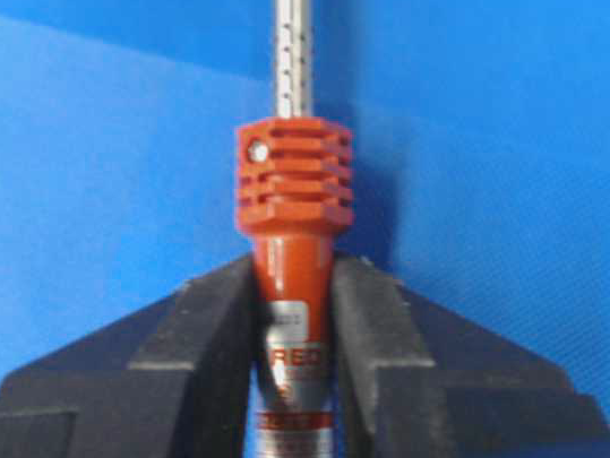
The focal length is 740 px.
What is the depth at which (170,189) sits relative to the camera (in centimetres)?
16.5

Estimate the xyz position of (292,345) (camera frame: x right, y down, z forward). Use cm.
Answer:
(-0.2, 2.3, 14.5)

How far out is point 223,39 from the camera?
0.171 metres

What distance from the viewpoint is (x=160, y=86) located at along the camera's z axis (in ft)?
0.560

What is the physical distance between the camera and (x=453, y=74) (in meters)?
0.161

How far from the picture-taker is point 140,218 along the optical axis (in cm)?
16.5

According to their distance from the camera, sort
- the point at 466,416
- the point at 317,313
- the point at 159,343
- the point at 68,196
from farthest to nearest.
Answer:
the point at 68,196 > the point at 317,313 > the point at 159,343 > the point at 466,416

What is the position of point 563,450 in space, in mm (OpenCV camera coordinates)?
(25, 21, 70)

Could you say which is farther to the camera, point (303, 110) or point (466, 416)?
point (303, 110)

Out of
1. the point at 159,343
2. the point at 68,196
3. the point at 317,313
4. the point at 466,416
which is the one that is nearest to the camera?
the point at 466,416

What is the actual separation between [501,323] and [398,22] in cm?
7.0

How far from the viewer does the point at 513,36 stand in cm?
16.1

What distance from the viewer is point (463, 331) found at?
100 mm

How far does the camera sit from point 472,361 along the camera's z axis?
8.9 centimetres

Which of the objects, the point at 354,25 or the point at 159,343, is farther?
the point at 354,25

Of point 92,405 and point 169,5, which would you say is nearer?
point 92,405

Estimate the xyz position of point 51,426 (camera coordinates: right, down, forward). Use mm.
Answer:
(-25, 20, 73)

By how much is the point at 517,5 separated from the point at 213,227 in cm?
8.2

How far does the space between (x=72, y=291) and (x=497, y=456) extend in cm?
11.8

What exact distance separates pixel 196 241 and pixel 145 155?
0.078ft

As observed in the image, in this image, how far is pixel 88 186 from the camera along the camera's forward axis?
0.552ft

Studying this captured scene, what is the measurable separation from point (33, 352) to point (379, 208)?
83 mm
